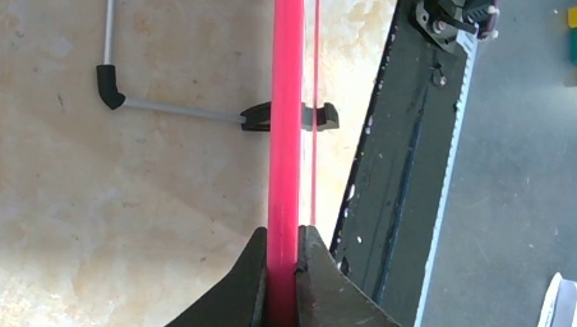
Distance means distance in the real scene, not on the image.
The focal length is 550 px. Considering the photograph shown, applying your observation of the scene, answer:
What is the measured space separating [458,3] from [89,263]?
1.481 ft

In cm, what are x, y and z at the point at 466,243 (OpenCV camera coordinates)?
(18.1, 8.1, 56.3)

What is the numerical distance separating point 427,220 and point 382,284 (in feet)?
0.29

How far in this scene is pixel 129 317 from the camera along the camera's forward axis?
1.042 ft

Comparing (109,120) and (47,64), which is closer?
(47,64)

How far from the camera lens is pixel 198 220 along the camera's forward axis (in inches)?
14.01

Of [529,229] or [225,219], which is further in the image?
[529,229]

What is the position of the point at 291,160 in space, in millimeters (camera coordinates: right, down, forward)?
(1, -1, 119)

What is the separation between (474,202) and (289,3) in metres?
0.50

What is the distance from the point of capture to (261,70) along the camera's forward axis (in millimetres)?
403

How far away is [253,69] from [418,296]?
0.845ft

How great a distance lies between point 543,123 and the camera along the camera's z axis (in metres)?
0.71

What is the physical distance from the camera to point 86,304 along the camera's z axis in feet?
0.99

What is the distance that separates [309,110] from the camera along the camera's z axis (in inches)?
16.42

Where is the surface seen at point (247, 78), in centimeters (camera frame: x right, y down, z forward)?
(-3.0, -6.0, 39.3)

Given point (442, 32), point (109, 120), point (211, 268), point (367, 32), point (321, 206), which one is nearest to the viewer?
point (109, 120)

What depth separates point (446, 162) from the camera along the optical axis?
1.807 feet

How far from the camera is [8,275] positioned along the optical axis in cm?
27.7

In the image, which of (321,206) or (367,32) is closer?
(321,206)

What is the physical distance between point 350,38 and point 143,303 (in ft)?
0.91

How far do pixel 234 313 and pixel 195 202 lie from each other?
26.4 centimetres

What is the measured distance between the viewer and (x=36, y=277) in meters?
0.29

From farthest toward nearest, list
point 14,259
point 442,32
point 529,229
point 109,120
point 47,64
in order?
point 529,229, point 442,32, point 109,120, point 47,64, point 14,259
